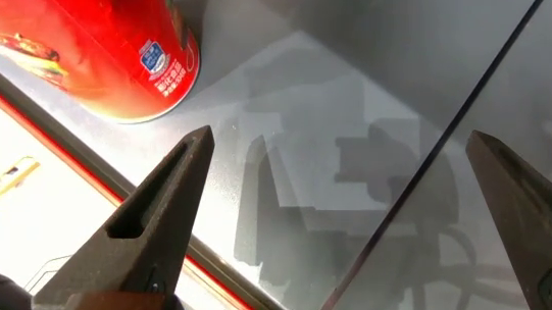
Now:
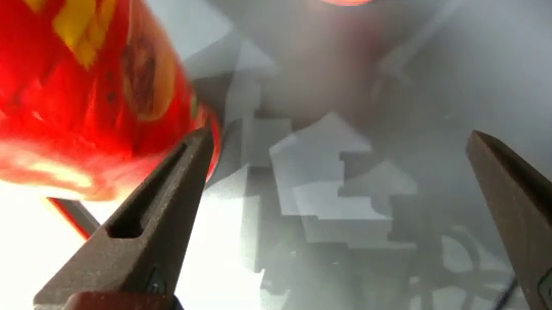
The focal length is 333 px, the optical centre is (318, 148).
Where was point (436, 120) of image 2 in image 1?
[361, 2]
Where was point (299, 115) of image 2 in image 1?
[231, 5]
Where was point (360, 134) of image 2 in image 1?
[290, 17]
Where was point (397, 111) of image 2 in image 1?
out of view
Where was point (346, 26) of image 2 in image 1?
out of view
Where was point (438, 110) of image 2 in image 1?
out of view
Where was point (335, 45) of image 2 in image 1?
out of view
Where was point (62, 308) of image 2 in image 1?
on the gripper
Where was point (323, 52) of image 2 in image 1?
out of view
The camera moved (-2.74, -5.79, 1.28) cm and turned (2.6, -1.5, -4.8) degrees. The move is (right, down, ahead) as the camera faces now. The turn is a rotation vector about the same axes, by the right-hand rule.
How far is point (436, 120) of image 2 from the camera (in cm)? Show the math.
Same point in image 1: (361, 2)
Lens distortion: small
With the camera's turn undone = (361, 2) rotated by (-2.6, 1.5, 4.8) degrees = (380, 23)
Parallax in y = 23 − 120 = -97 px
Pixels from centre = 23 − 148 = -125 px
Depth = (focal length × move down − pixels from centre × move ahead) ÷ parallax = (333 × (-5.79) − (-125) × 1.28) ÷ (-97) = (-1928.07 − (-160)) ÷ (-97) = -1768.07 ÷ (-97) = 18.2 cm
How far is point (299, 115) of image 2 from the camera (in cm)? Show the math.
Same point in image 1: (231, 5)
Lens distortion: small
With the camera's turn undone = (231, 5) rotated by (-2.6, 1.5, 4.8) degrees = (253, 17)
Parallax in y = 17 − 115 = -98 px
Pixels from centre = 17 − 148 = -131 px
Depth = (focal length × move down − pixels from centre × move ahead) ÷ parallax = (333 × (-5.79) − (-131) × 1.28) ÷ (-98) = (-1928.07 − (-167.68)) ÷ (-98) = -1760.39 ÷ (-98) = 18.0 cm
